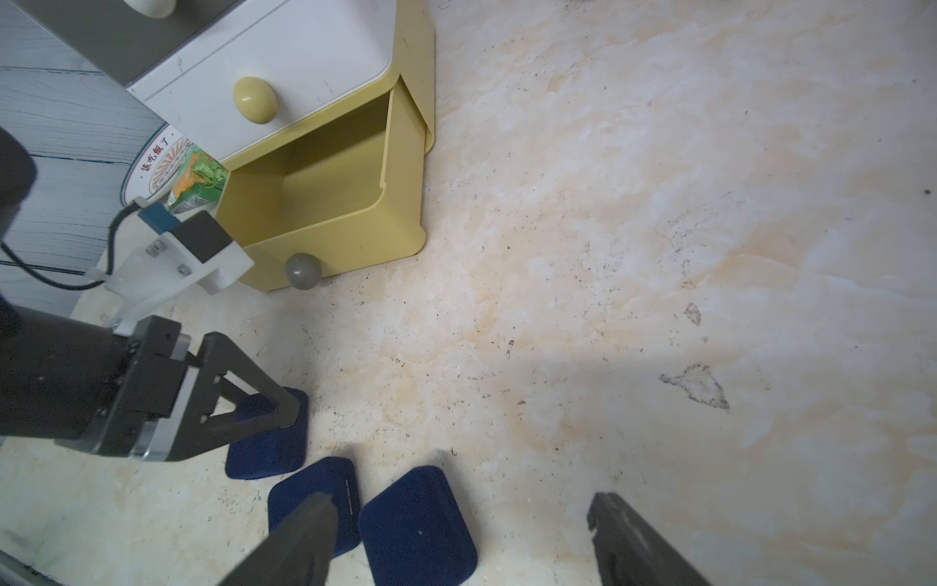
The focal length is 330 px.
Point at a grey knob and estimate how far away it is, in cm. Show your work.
Position in the image: (304, 267)
Edge pixels: (303, 253), (303, 289)
Span in pixels = 289 − 253 = 36 px
Actual span ≈ 2.7 cm
Distance = focal length × actual span ÷ span in pixels = 330 × 2.7 ÷ 36 = 24.8 cm
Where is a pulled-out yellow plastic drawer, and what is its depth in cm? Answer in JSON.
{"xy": [327, 198], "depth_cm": 33.6}
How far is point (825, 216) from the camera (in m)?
0.170
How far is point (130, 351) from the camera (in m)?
0.171
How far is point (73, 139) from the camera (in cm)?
57.3
